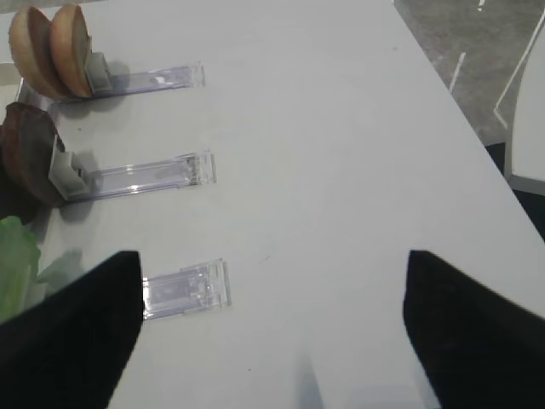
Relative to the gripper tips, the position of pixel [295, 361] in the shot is lower.
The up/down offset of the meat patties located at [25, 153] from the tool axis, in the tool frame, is 26mm down.
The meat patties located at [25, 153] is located 291mm from the end effector's fingertips.
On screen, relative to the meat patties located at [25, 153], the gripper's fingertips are lower.
